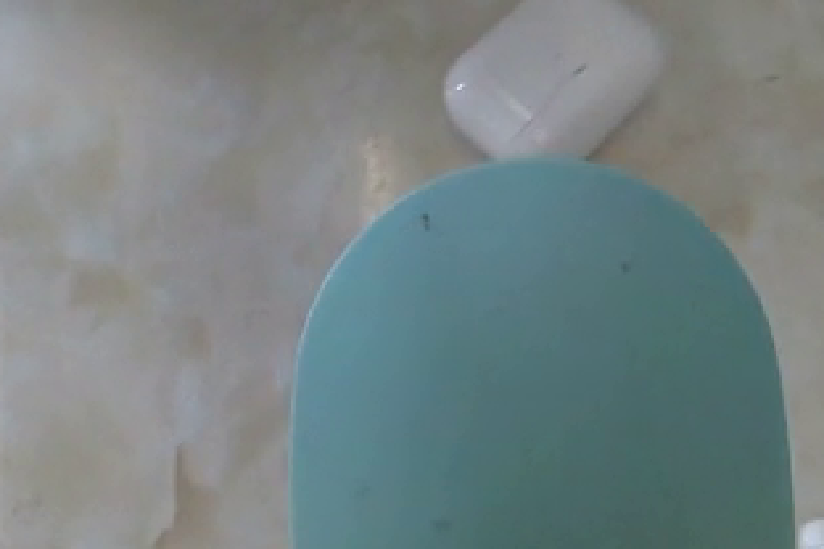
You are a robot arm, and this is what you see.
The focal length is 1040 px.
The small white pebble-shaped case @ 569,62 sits 28.3 centimeters from the camera.
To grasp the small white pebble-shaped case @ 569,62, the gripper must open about 5.9 centimeters.
